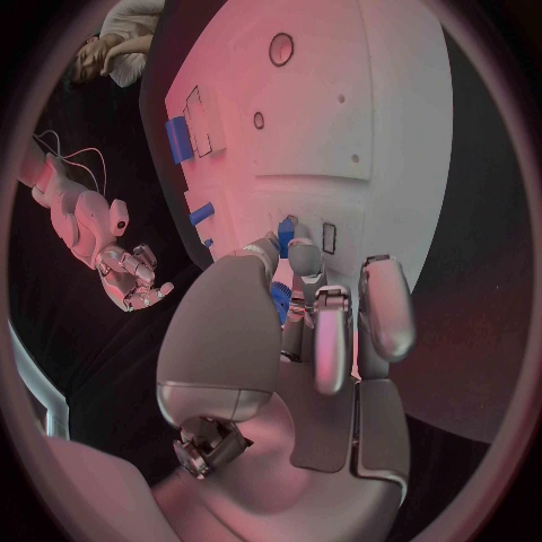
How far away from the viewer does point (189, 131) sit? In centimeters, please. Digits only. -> 17.7
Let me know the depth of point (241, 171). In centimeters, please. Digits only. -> 16.4
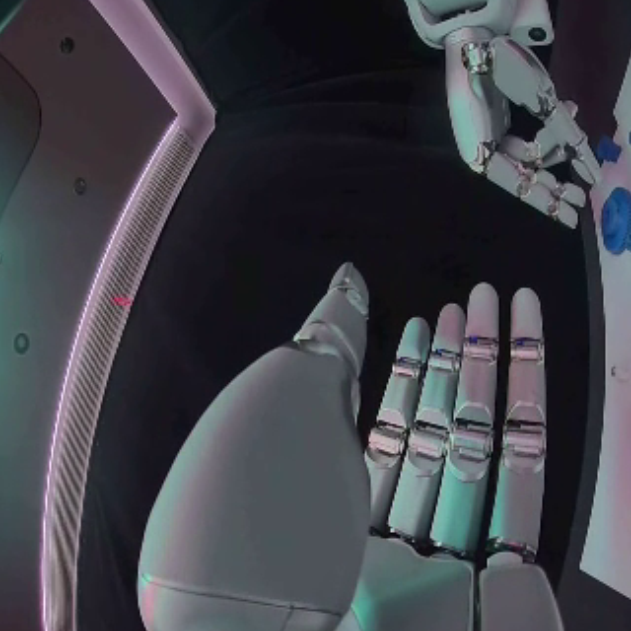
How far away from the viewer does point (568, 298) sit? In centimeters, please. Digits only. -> 43.8
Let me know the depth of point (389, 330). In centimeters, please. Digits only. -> 58.0
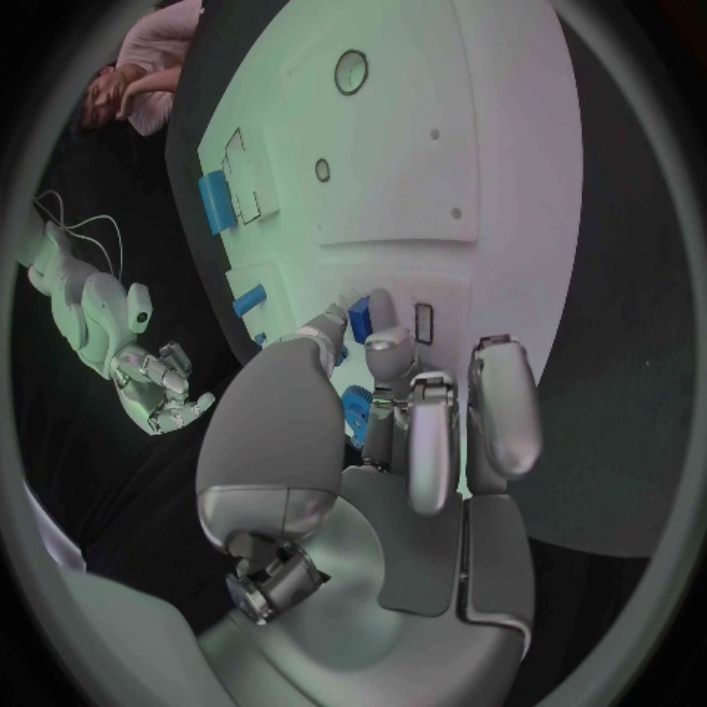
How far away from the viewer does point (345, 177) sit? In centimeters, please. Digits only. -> 10.3
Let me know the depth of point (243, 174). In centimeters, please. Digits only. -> 13.6
